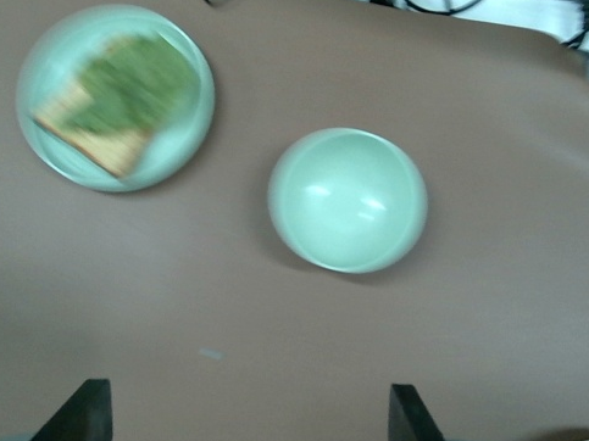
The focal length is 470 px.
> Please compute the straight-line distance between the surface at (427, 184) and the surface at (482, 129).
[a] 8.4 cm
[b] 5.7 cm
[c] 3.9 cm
a
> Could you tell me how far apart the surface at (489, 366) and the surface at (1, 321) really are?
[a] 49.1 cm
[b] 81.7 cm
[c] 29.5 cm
a
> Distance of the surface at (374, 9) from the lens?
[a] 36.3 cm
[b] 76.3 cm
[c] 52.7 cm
c
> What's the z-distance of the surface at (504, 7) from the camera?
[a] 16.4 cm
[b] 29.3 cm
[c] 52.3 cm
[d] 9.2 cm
c
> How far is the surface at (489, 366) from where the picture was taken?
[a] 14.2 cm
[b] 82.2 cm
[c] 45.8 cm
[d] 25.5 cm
c
